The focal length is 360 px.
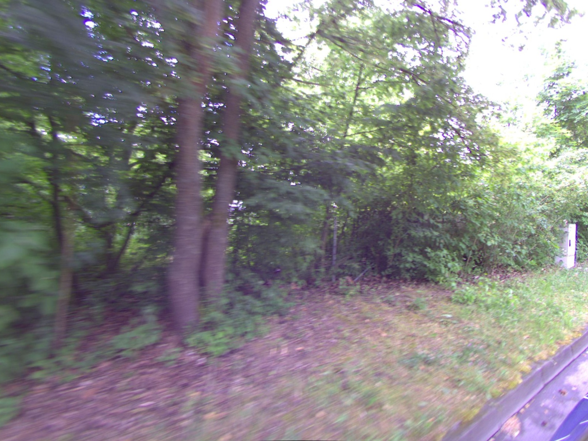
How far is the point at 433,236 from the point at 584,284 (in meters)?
2.59

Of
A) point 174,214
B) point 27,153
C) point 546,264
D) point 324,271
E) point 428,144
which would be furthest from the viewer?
point 546,264

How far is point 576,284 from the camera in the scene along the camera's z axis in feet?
21.6

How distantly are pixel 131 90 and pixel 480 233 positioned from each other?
6120 mm

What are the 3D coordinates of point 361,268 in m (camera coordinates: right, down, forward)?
(1.28, 0.87, 6.88)

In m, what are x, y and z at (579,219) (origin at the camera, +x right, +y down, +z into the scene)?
(8.98, -0.03, 11.27)

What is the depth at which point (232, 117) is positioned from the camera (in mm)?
3460

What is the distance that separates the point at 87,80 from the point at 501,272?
766 centimetres

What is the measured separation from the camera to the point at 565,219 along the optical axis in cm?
955

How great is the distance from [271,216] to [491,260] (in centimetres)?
452

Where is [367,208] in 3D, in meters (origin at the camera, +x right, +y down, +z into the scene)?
(1.43, -0.23, 7.06)

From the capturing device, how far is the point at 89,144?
249cm

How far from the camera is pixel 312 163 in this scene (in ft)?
13.5

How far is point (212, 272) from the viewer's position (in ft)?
21.0

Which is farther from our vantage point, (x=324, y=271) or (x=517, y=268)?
(x=517, y=268)

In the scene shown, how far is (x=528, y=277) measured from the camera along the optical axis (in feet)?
22.7

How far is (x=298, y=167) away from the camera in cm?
433

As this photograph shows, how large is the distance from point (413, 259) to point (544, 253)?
434 centimetres

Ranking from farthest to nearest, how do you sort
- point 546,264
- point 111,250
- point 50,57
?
point 546,264, point 111,250, point 50,57

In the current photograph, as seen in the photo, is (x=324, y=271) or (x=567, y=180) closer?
(x=324, y=271)

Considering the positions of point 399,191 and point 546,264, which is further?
point 546,264

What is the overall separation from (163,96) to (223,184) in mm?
1184

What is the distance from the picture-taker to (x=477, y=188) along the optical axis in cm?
721
